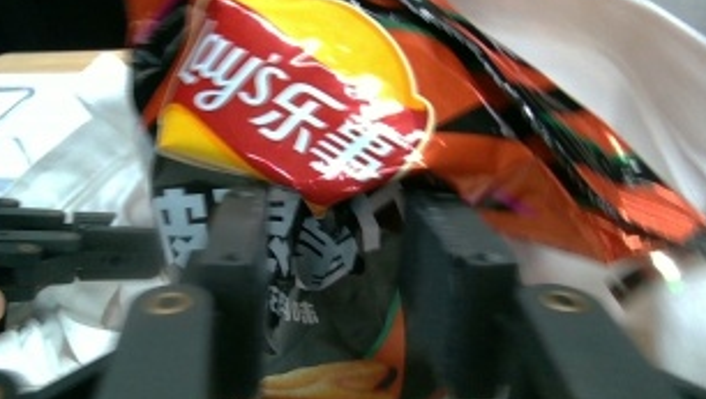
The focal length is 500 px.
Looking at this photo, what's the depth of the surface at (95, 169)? 24.2cm
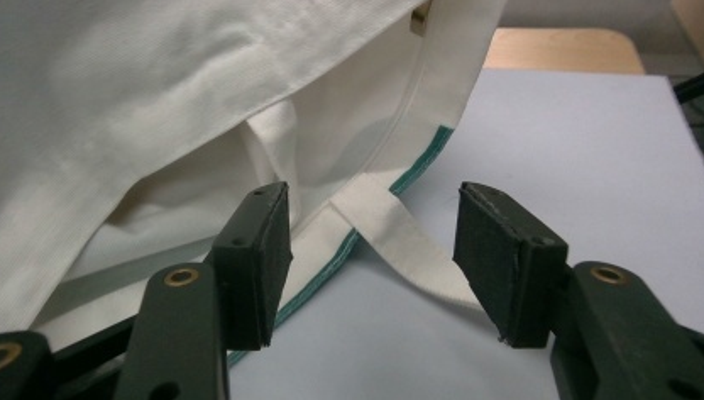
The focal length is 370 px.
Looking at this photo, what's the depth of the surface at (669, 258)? 15.9cm
